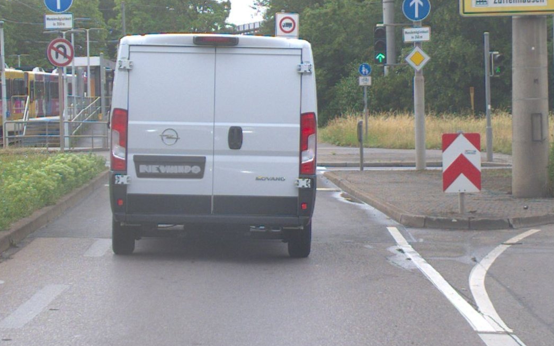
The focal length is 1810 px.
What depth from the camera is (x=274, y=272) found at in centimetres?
1652

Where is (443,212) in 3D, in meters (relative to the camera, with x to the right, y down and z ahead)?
(2.12, 0.51, 23.19)

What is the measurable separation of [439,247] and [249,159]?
3201 millimetres

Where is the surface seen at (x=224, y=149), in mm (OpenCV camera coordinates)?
(-493, -220, 16974)

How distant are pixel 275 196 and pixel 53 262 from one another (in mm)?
2165

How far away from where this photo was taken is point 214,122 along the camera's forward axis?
1697 cm

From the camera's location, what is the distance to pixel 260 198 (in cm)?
1700

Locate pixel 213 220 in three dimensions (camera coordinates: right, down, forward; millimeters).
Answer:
(-590, 440, 16957)

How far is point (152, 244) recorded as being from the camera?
16.9 m

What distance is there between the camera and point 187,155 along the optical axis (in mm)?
16953

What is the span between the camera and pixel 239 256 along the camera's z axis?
58.6ft

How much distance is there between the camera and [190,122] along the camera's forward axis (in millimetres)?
16950

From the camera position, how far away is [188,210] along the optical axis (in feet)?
55.6

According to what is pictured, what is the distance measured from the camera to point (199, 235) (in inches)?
704

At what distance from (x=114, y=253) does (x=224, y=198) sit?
1479 millimetres
